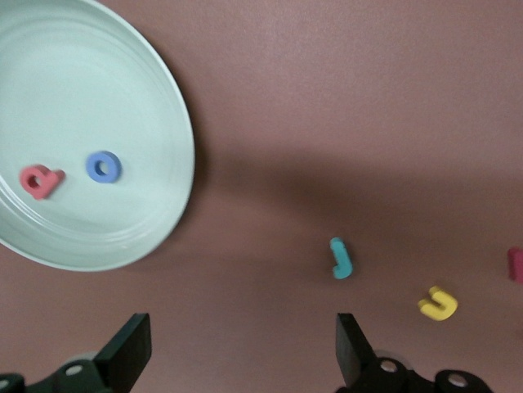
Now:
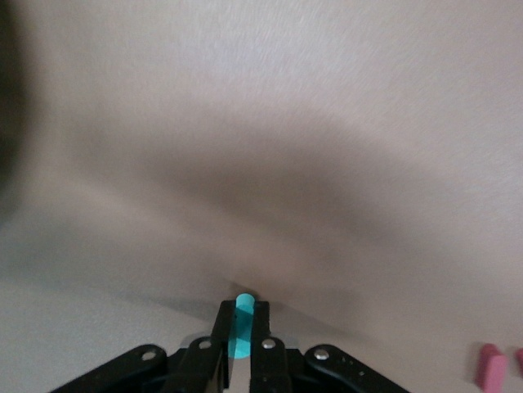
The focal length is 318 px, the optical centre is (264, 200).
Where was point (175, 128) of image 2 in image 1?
[284, 147]
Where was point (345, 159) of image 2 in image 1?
[388, 143]
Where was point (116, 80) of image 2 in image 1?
[248, 127]
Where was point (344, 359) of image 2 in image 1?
on the gripper
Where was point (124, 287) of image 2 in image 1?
[264, 251]
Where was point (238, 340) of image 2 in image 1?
[343, 267]
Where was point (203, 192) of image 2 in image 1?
[306, 181]
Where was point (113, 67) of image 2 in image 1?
[246, 121]
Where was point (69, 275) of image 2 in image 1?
[231, 249]
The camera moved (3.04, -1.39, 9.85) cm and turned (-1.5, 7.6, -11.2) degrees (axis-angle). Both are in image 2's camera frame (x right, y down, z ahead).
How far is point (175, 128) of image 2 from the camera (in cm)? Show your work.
In image 1: (284, 147)
Lens distortion: small
With the camera's turn undone = (284, 147) rotated by (1.5, -7.6, 11.2) degrees = (253, 139)
Parallax in x = 253 - 175 = 78 px
Pixels from centre = 253 - 264 = -11 px
Depth = (focal length * move right - pixels from centre * move ahead) / parallax = (318 * 3.04 - (-11) * 9.85) / 78 = (966.72 - (-108.35)) / 78 = 1075.07 / 78 = 13.8 cm
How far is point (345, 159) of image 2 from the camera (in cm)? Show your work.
In image 1: (388, 143)
Lens distortion: small
With the camera's turn undone = (388, 143) rotated by (1.5, -7.6, 11.2) degrees = (351, 157)
Parallax in x = 351 - 345 = 6 px, too small to triangulate
Estimated depth ~ 13.9 cm
